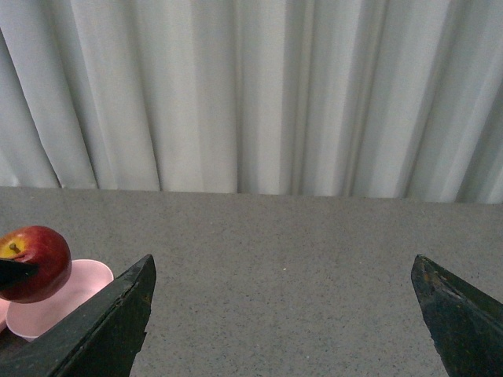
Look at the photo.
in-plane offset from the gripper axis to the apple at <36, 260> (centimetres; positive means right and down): [-21.2, 13.3]
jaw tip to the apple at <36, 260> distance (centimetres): 28.9
